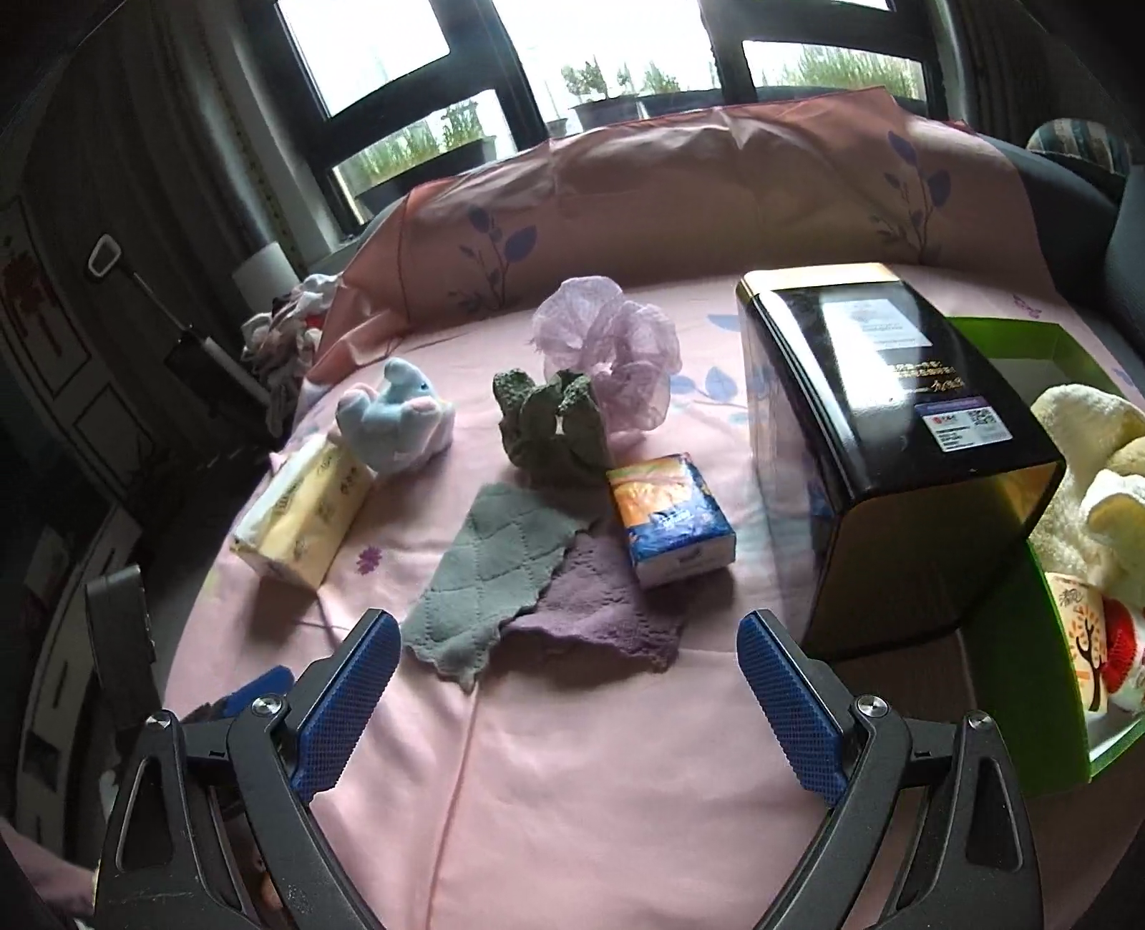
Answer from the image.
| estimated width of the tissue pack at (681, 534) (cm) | 4.9 |
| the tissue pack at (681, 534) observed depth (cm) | 20.9 |
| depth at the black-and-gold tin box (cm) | 8.9 |
